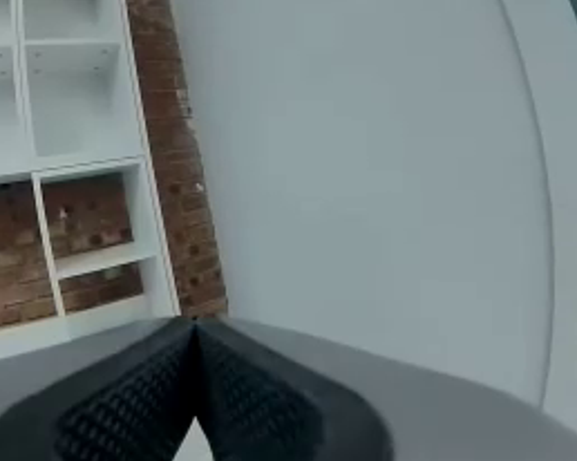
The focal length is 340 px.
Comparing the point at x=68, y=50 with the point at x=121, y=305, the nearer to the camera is the point at x=68, y=50.
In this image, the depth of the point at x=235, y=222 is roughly 115cm.
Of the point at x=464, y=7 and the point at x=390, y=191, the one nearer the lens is the point at x=464, y=7.
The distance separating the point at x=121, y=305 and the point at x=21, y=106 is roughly 71cm.
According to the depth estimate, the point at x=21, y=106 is 58cm from the camera.
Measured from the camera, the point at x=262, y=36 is 82cm away.
